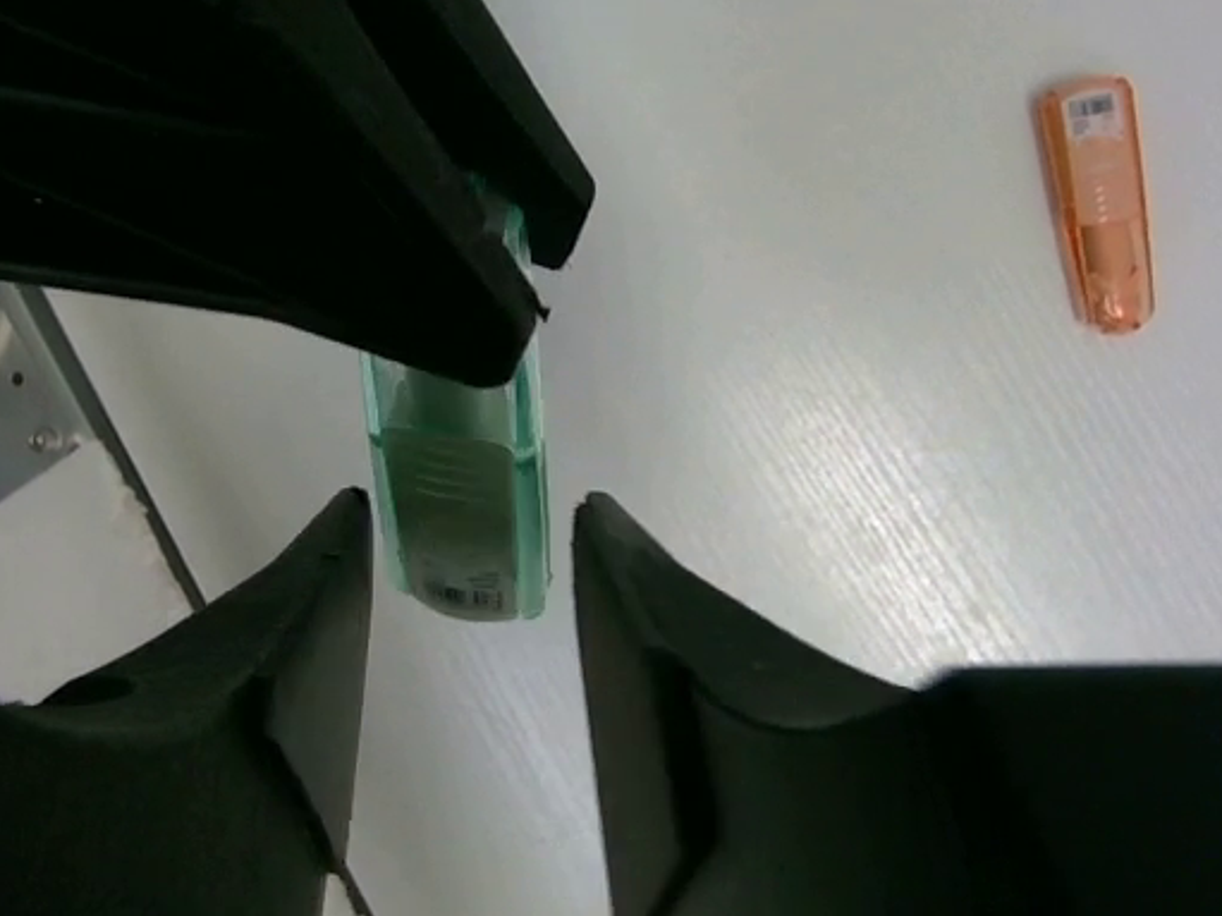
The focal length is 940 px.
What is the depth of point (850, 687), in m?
0.074
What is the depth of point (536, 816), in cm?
36.6
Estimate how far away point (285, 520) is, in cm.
38.7
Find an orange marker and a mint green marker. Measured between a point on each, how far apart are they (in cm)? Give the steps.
Orange marker: at (1096, 202), depth: about 30.6 cm
Mint green marker: at (460, 479), depth: about 13.6 cm
Gap across the image: about 21.6 cm
Depth gap = 30.6 - 13.6 = 17.0 cm
Straight-line distance = sqrt(gap across the image^2 + depth gap^2) = sqrt(21.6^2 + 17.0^2) = 27.5 cm
